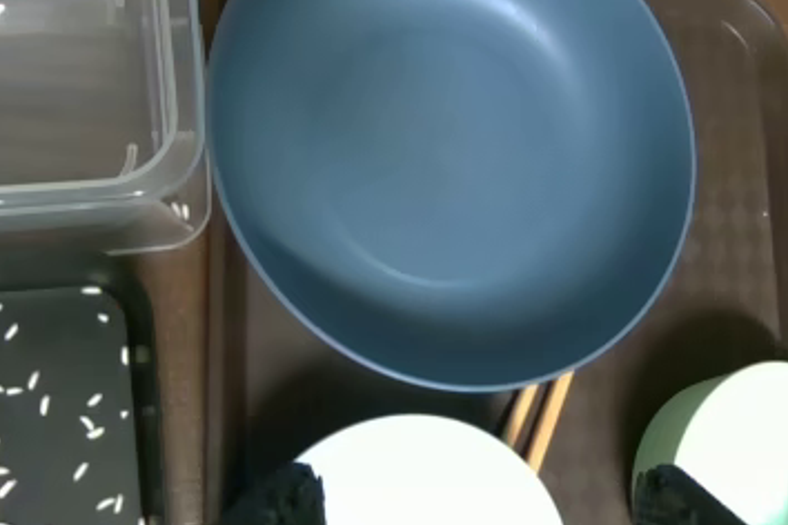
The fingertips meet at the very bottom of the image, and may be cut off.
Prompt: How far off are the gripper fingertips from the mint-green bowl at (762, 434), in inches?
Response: The mint-green bowl at (762, 434) is located 12.3 inches from the end effector's fingertips.

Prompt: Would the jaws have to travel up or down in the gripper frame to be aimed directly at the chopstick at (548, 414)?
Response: In the gripper's frame, the vertical direction toward the chopstick at (548, 414) is down.

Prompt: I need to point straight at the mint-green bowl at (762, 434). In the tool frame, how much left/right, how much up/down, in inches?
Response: The in-plane displacement from the gripper axis to the mint-green bowl at (762, 434) amounts to 5.7 inches right and 6.8 inches down.

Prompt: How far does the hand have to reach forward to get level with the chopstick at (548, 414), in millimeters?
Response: Measured along the approach axis, the fingertips are short of the chopstick at (548, 414) by 188 millimeters.

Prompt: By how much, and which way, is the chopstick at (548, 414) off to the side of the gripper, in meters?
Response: The arm's lateral step to align the jaws with the chopstick at (548, 414) is 0.032 meters right.

